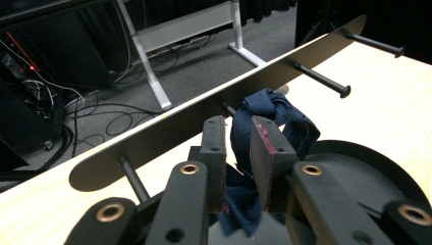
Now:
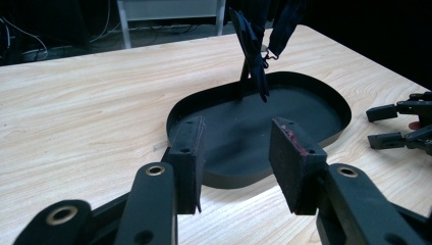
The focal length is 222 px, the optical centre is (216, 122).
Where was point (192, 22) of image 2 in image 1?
[210, 33]
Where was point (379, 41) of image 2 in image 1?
out of view
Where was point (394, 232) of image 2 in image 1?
on the gripper
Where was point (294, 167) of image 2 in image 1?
on the gripper
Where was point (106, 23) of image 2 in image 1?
[128, 59]
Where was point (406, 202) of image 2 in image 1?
out of view
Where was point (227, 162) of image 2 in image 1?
out of view
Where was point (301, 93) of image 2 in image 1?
[343, 164]
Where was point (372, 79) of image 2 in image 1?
out of view
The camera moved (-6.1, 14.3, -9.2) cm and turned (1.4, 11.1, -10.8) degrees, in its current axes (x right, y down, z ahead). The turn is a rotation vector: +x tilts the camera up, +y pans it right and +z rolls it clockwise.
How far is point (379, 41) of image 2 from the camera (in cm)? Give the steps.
In image 1: out of view, so can't triangulate
Depth ≈ 86.1 cm
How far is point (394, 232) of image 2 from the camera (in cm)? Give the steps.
In image 1: it moves with the camera, so can't triangulate
Depth ≈ 4.7 cm
